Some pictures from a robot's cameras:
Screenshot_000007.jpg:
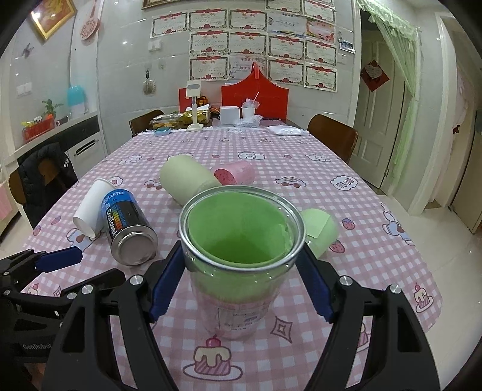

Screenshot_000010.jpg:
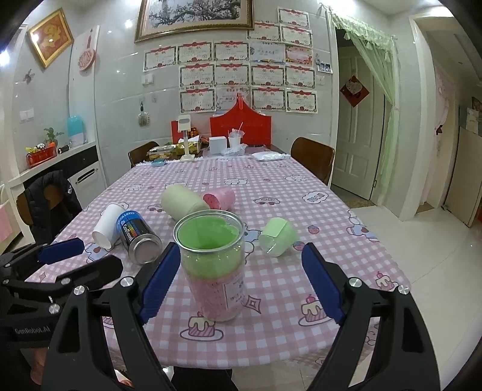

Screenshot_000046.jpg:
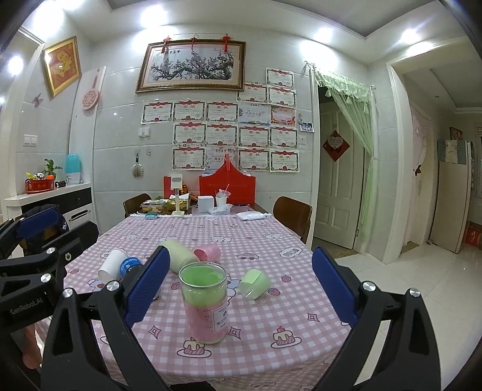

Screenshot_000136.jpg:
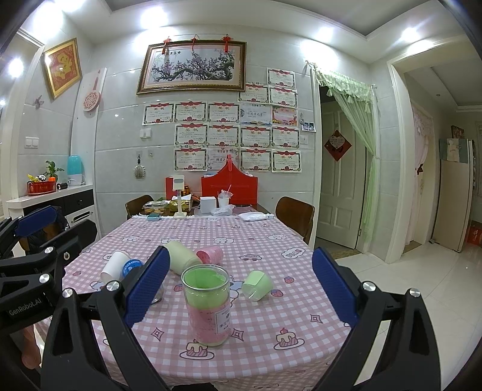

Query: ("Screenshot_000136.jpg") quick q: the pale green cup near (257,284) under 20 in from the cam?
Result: Yes
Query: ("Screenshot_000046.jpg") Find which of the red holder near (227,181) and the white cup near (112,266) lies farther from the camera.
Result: The red holder
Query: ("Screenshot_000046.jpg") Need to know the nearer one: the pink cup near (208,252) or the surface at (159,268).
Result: The surface at (159,268)
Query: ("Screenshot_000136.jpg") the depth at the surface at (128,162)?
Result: Roughly 54.0 in
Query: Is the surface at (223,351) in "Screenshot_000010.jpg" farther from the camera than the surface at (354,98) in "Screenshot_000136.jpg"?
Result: No
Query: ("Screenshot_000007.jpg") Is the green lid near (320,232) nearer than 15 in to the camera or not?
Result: Yes
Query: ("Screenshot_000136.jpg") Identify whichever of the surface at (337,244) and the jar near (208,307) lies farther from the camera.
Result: The surface at (337,244)
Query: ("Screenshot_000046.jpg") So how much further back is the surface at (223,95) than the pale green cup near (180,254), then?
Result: Roughly 38.7 in
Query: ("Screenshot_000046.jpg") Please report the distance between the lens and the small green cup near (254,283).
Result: Roughly 13.7 in
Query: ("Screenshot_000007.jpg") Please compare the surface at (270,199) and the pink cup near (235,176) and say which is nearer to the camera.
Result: The surface at (270,199)
